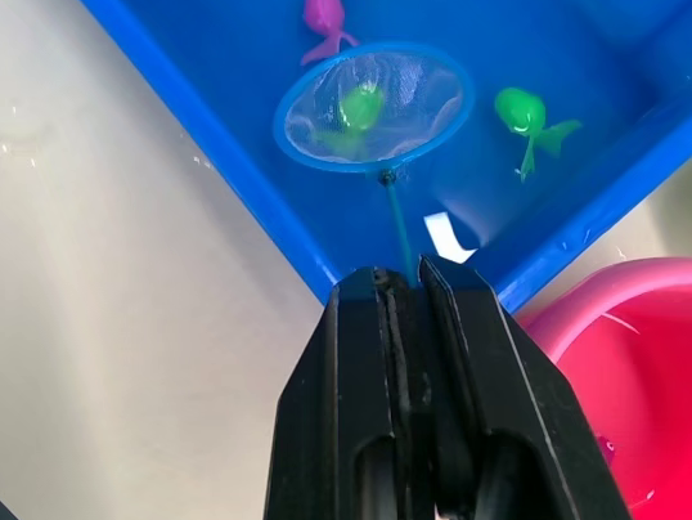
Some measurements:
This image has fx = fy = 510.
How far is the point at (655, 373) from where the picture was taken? 204 millimeters
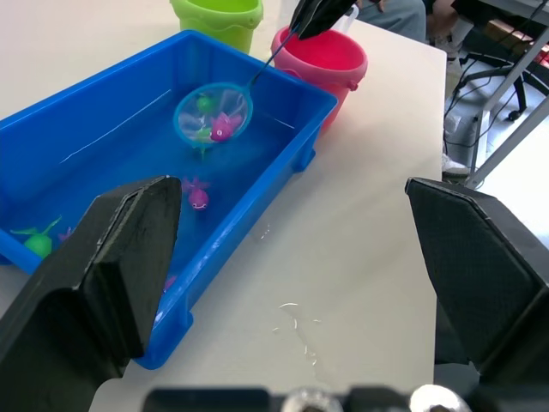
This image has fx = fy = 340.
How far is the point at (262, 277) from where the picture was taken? 262 millimeters
